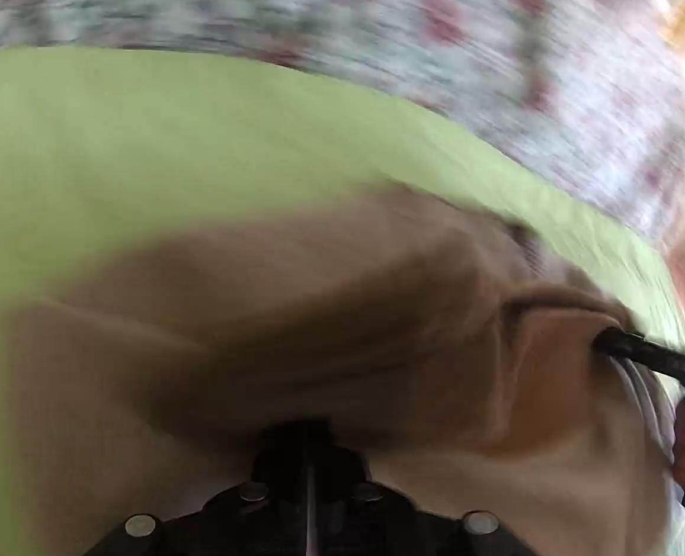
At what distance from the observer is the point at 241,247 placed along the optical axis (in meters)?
0.14

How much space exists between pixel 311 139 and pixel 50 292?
6.20 inches

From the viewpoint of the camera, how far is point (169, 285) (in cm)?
12.3

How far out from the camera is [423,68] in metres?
0.28

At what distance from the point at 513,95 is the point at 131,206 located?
14.08 inches

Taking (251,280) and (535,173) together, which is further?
(535,173)

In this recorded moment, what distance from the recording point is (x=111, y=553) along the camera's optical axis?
0.146 ft

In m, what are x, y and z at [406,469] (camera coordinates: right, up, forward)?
(0.025, -0.070, 0.121)

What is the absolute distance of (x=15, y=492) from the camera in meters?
0.06

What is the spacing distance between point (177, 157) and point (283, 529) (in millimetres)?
157

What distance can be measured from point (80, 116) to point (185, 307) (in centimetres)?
12.4

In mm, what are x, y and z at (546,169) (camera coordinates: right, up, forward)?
(270, 150, 417)

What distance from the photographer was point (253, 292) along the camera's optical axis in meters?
0.13

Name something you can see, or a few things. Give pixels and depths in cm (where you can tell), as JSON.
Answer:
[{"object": "green sheet", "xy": [75, 163], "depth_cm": 12.7}, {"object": "small beige knit sweater", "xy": [313, 306]}]

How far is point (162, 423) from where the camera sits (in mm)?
96

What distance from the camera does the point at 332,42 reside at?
24.6 cm

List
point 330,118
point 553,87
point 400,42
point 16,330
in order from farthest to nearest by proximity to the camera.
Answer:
point 553,87, point 400,42, point 330,118, point 16,330
